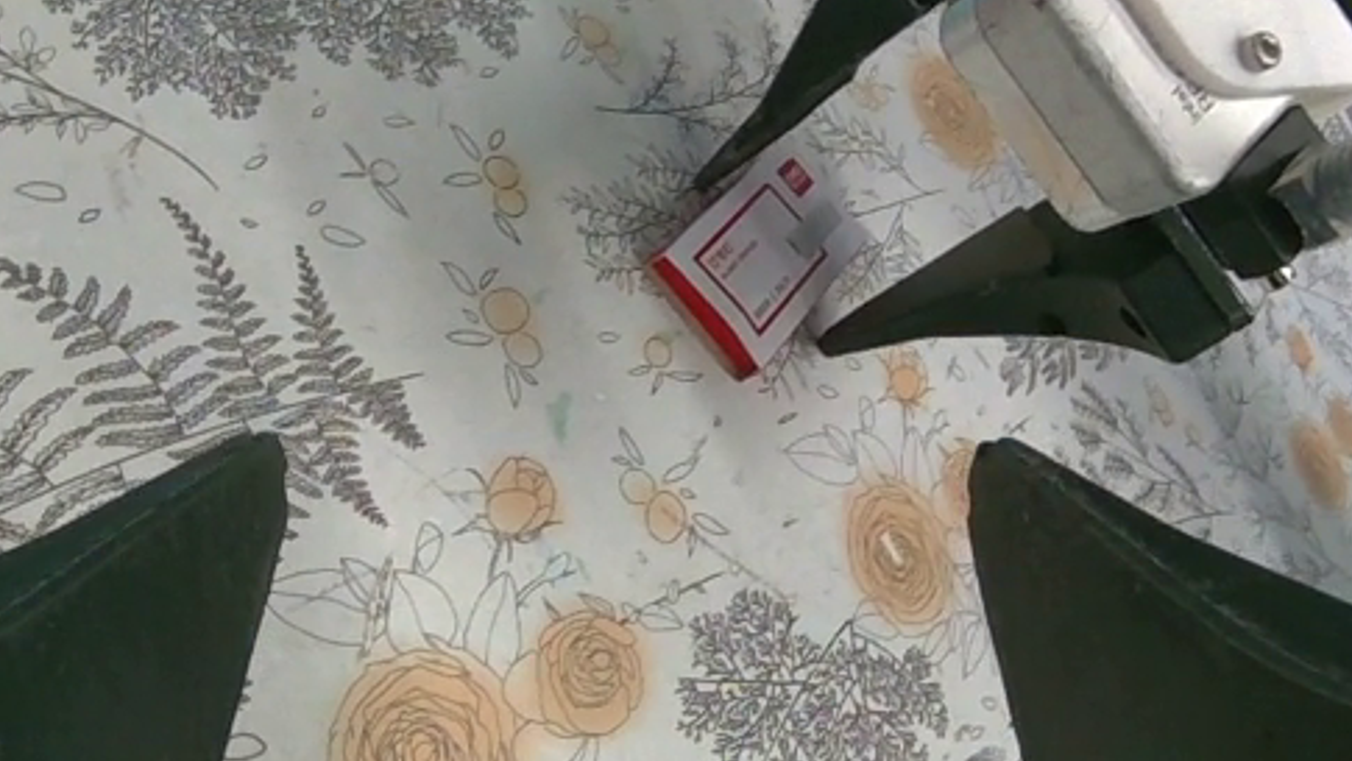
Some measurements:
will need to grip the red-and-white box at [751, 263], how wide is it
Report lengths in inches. 1.5 in or so.
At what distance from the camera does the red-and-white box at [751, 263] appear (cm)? About 31.3 cm from the camera.
